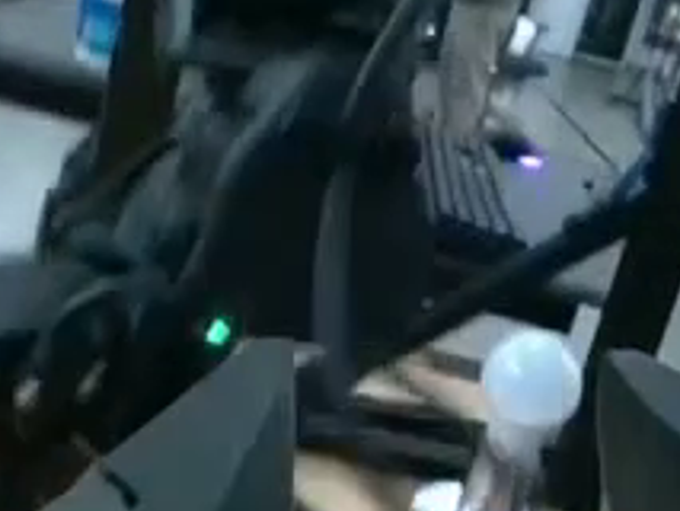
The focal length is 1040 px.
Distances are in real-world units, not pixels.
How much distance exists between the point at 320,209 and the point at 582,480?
481mm

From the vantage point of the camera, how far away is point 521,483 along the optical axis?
62.2cm

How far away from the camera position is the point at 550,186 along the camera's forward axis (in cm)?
127.7

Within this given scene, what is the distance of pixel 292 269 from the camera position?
27.3 cm

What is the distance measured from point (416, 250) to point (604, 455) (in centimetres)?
18.0

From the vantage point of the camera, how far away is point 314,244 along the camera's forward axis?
0.894 feet

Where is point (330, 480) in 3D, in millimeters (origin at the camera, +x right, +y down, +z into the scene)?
(-6, 147, 687)

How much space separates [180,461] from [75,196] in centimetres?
55.9

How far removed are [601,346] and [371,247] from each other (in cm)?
44.5

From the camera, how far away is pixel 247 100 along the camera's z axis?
0.294 meters

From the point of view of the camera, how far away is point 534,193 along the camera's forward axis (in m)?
1.206

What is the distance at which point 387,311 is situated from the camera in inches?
11.02

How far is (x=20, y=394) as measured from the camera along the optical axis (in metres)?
0.286

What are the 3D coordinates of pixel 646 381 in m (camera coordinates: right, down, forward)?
(0.028, 0.012, 0.096)

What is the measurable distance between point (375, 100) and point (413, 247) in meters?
0.042

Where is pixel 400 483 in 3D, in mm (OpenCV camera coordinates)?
(41, 153, 704)

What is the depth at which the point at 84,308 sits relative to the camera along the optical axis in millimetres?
298
